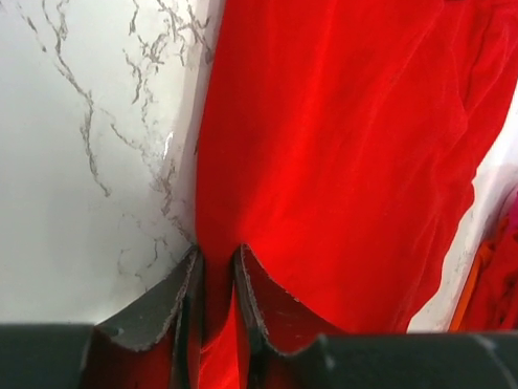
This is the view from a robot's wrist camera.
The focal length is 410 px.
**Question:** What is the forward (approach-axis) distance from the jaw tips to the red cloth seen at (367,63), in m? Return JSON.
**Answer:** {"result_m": 0.074}

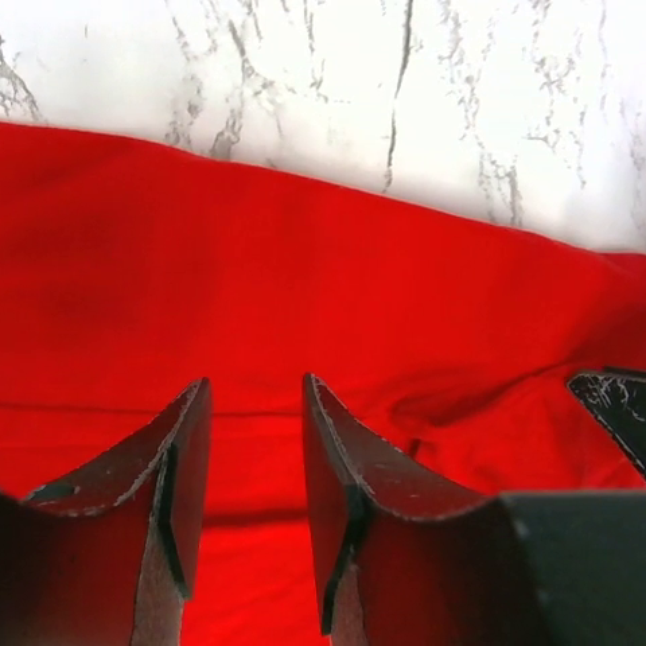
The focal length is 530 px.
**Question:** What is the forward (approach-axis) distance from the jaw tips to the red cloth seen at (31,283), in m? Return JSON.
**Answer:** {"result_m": 0.032}

